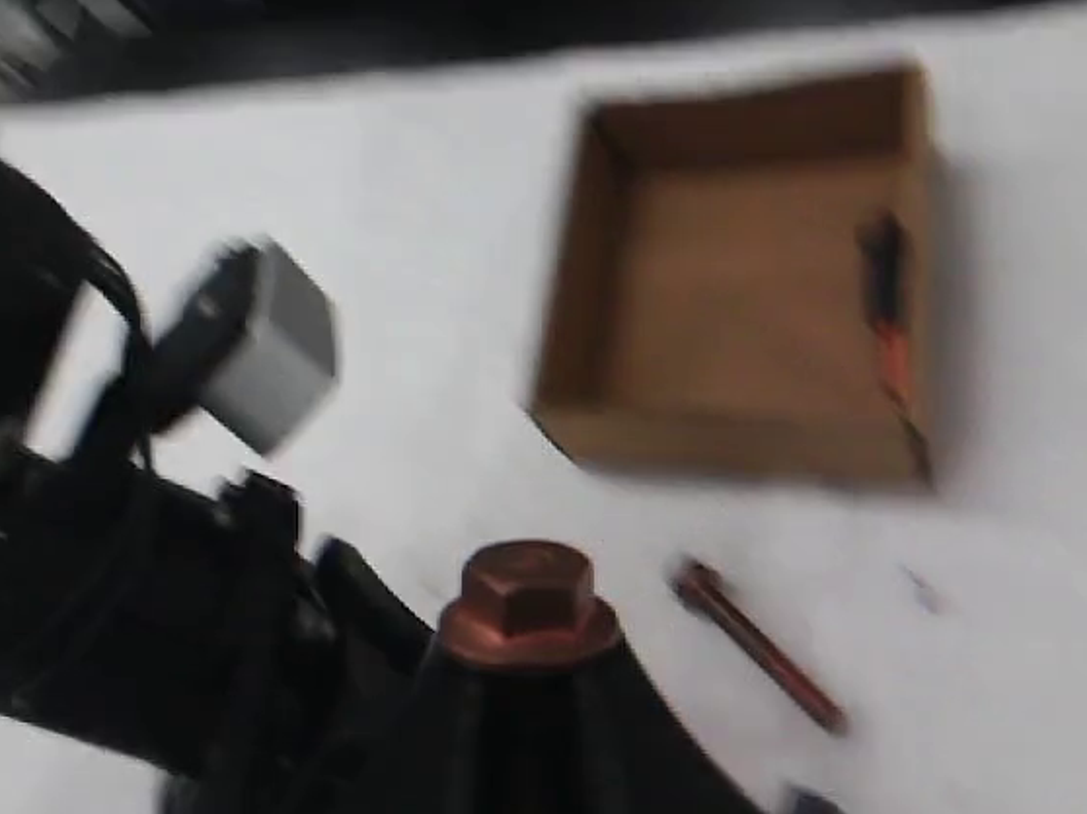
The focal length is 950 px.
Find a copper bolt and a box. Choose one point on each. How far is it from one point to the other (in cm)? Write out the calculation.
Copper bolt: pixel (526, 604), depth ≈ 10.0 cm
Box: pixel (747, 271), depth ≈ 44.4 cm
Offset across the image ≈ 13.5 cm
Depth offset = 44.4 - 10.0 = 34.4 cm
Total distance = √(offset across the image² + depth offset²) = √(13.5² + 34.4²) = 37.0 cm
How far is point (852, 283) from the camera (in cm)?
41.9
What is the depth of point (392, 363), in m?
0.510
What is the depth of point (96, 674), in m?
0.237
